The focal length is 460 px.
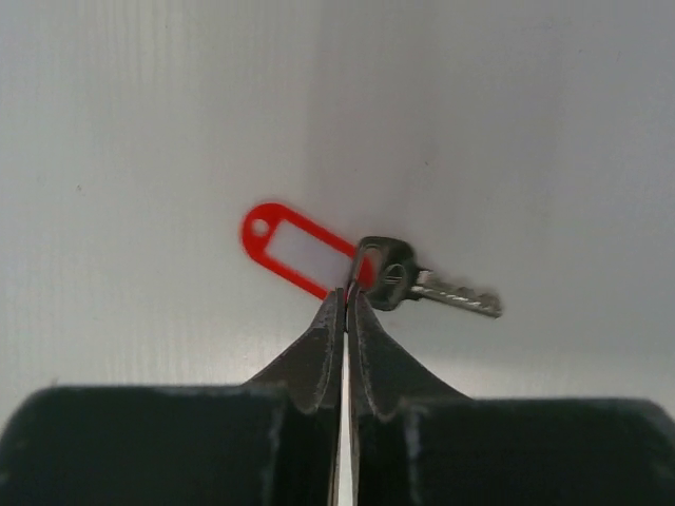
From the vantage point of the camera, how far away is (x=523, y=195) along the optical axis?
0.481 feet

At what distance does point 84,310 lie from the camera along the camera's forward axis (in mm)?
176

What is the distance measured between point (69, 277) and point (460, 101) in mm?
156

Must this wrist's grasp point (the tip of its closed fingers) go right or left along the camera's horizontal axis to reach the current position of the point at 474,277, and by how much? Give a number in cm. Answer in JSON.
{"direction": "right", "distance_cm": 4.4}

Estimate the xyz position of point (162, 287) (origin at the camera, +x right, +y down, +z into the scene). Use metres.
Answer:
(-0.065, 0.013, 0.170)

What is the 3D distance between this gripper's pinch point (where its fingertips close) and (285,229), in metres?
0.034

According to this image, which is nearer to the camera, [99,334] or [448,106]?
[448,106]

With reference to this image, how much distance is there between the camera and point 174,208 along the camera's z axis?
0.164 meters

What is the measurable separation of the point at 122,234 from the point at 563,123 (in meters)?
0.157

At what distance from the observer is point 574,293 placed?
0.492ft

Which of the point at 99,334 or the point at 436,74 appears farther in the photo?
the point at 99,334

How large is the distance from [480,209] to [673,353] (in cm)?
8.2

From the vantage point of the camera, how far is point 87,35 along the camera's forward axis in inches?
6.19

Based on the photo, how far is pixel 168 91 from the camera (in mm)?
157

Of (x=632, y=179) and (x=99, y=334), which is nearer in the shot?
(x=632, y=179)

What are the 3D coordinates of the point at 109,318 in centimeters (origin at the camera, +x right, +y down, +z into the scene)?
(-8.7, 2.5, 17.6)

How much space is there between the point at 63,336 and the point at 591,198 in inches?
7.83

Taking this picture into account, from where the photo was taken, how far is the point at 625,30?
0.134 m

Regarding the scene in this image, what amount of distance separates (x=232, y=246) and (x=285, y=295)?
2.6 cm

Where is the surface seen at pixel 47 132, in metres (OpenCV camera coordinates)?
(-0.104, -0.044, 0.165)

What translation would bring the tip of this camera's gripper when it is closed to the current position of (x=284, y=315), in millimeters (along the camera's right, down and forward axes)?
(-22, 6, 16)

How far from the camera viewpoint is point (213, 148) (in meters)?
0.158

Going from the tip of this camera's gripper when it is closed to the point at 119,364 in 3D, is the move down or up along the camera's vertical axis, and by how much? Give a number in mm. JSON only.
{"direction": "down", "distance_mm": 26}

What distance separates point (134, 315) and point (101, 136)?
0.218 ft

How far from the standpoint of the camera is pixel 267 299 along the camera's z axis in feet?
0.542
